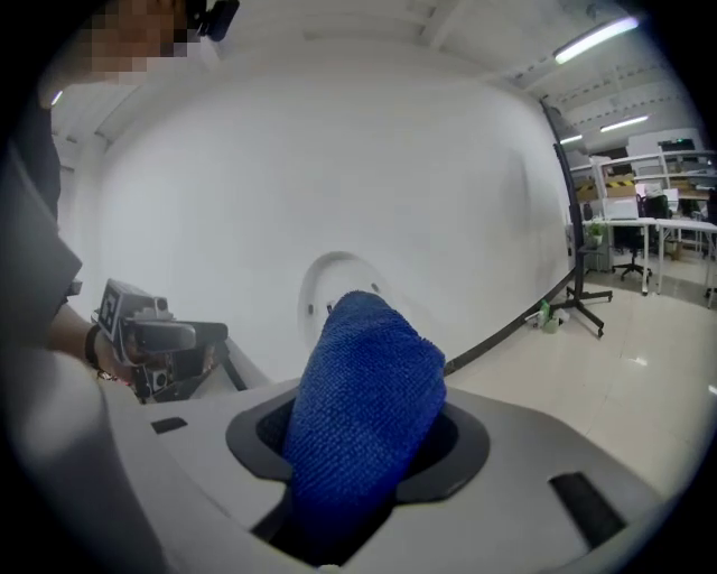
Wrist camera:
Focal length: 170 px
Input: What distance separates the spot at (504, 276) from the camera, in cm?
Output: Looks like 111.5 centimetres.
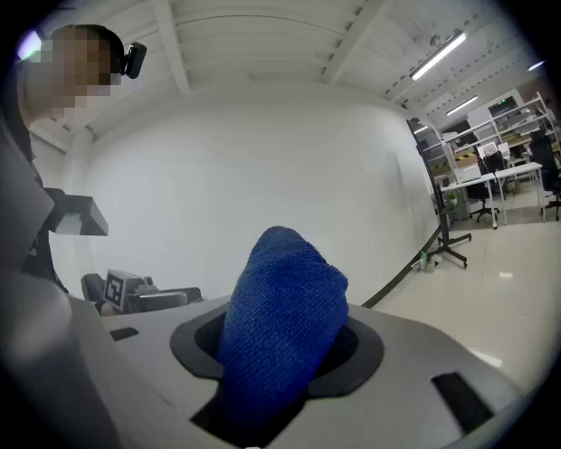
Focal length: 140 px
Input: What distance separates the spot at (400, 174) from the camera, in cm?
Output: Looks like 149.3 centimetres.
